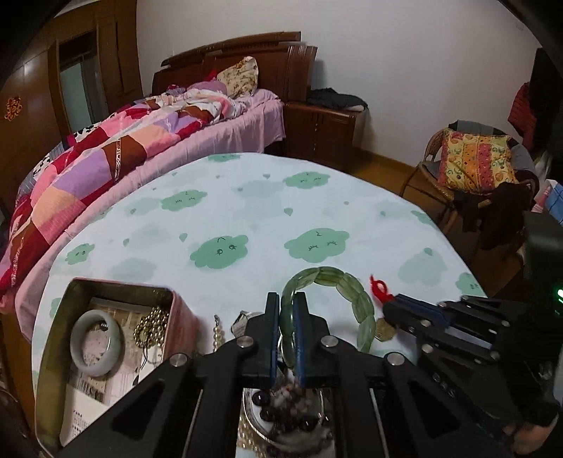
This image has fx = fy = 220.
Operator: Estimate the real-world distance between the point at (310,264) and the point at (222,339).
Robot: 11.2 centimeters
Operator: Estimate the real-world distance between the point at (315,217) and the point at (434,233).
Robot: 16.3 centimeters
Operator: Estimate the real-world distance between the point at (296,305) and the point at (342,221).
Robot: 17.1 centimeters
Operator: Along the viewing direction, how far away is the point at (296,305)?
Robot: 10.7 centimeters
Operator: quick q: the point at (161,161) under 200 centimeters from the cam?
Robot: Yes
